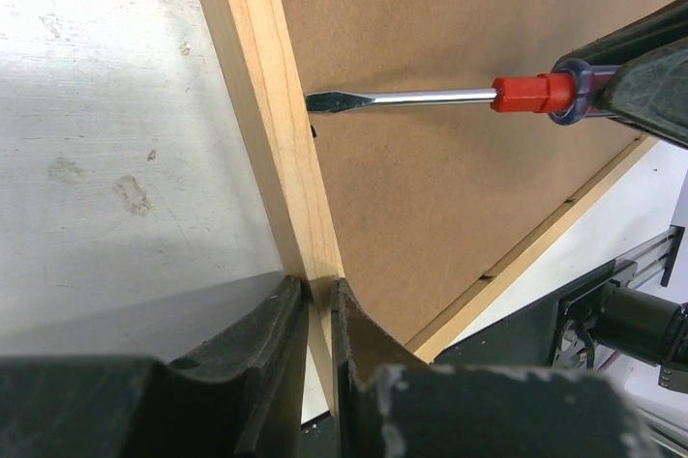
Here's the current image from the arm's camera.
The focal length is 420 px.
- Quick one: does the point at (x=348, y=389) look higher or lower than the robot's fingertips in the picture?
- The point at (x=348, y=389) is lower in the picture.
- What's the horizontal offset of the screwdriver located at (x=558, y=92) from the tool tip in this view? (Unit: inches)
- It's 3.0 in to the right.
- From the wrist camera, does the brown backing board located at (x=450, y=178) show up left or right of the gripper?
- Looks like right.
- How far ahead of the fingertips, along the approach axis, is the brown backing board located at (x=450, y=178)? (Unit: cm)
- Approx. 6.1 cm.
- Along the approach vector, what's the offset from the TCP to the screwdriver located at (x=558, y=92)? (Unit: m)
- Roughly 0.036 m ahead of the tips.
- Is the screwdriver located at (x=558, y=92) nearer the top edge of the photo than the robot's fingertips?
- Yes.
